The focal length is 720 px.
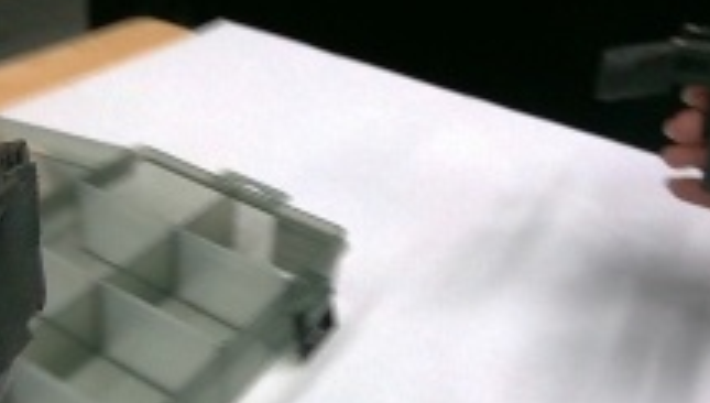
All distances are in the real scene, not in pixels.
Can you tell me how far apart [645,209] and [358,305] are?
0.23 meters

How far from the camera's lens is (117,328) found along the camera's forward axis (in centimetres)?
30.0

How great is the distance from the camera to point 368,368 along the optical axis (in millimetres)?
330

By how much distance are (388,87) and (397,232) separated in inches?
8.25

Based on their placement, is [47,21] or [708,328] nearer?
[708,328]

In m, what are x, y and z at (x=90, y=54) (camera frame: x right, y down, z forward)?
(-0.238, -0.132, 0.628)

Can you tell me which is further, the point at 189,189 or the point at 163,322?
the point at 189,189

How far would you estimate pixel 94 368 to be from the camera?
306mm

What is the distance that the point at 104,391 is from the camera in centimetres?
29.7

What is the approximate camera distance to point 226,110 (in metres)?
0.53

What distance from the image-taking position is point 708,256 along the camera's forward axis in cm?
44.8

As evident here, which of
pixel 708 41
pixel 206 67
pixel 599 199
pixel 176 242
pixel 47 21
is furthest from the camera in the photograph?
pixel 47 21

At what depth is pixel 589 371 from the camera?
35.0 cm

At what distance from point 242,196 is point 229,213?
0.43 inches

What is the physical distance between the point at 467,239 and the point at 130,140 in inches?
9.04

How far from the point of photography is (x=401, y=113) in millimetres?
557

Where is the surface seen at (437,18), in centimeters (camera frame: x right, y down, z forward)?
(10.4, -23.2, 89.6)

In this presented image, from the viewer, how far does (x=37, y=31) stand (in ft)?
7.27

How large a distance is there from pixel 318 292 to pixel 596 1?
60.3 centimetres

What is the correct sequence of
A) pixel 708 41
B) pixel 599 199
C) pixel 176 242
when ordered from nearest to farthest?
pixel 176 242
pixel 708 41
pixel 599 199

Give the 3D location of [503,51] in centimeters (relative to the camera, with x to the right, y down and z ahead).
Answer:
(17.8, -18.2, 86.1)

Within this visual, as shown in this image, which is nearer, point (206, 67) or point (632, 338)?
point (632, 338)

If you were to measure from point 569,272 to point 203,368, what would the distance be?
0.762 ft
